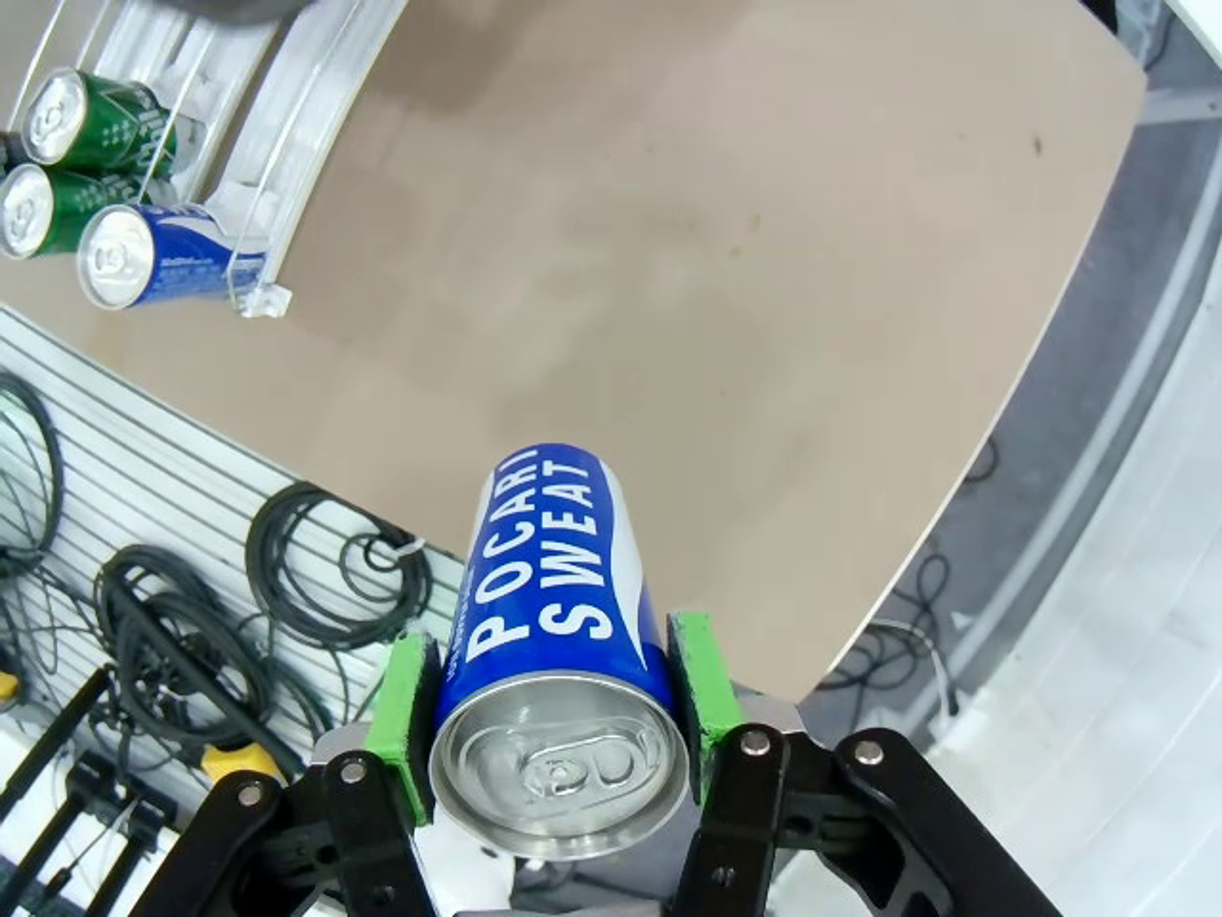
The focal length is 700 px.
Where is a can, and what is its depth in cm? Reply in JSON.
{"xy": [558, 759], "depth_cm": 11.9}
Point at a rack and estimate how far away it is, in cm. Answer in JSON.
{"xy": [197, 65], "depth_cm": 34.5}
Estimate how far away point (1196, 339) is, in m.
1.264
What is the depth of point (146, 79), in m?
0.344
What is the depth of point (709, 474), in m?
0.454
